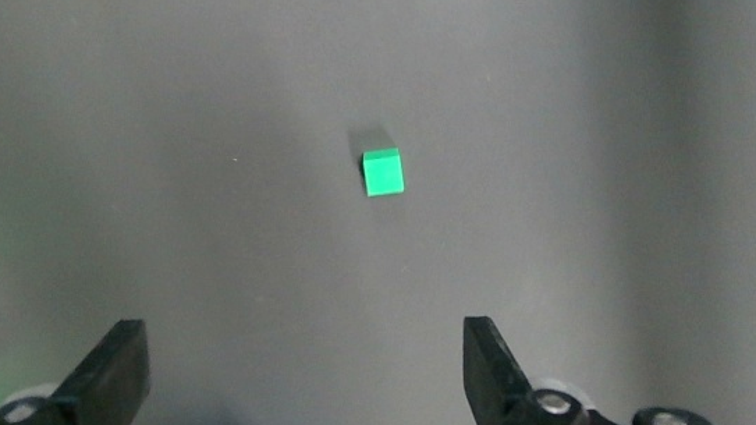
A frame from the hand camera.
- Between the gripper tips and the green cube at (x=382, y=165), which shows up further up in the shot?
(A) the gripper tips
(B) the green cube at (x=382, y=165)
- B
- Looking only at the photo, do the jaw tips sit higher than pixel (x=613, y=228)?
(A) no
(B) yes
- A
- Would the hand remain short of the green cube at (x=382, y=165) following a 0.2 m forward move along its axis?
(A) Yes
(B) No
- A
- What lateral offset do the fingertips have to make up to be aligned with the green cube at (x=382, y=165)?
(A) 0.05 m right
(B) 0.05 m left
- A
